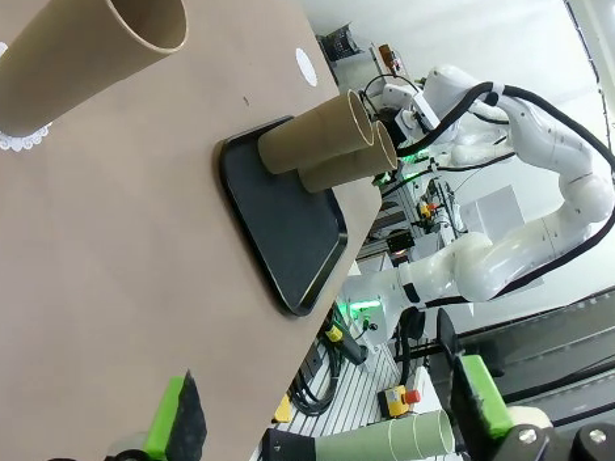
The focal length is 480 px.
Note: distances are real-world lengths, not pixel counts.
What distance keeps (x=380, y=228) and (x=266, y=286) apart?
2.281 meters

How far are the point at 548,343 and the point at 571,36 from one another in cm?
263.0

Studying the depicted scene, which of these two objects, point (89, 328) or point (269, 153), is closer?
point (89, 328)

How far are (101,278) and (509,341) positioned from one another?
14.324 feet

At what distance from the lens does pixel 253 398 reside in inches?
19.81

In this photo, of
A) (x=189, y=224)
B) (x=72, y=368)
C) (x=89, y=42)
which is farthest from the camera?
(x=189, y=224)

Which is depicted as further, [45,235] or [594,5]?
[594,5]

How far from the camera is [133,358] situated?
0.375 meters

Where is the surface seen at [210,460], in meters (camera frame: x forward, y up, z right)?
(0.411, -0.219, -0.093)

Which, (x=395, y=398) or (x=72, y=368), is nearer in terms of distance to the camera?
(x=72, y=368)

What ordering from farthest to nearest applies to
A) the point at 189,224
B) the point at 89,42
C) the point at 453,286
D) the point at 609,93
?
1. the point at 609,93
2. the point at 453,286
3. the point at 189,224
4. the point at 89,42

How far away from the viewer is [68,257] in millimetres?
344

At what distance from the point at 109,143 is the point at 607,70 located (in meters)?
4.259

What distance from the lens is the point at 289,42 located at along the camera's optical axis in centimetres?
99.8

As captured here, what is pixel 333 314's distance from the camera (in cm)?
101.7

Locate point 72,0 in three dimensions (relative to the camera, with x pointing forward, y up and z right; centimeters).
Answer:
(23.1, 13.1, -13.9)

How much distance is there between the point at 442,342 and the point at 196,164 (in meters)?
2.872

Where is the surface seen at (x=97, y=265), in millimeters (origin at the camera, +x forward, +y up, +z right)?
(370, -30, -175)

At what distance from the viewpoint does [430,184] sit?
2864mm

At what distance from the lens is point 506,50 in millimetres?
2989

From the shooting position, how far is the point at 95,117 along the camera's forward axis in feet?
1.351

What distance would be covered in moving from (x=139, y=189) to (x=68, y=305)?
0.150 meters

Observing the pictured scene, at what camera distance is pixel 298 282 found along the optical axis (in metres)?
0.687
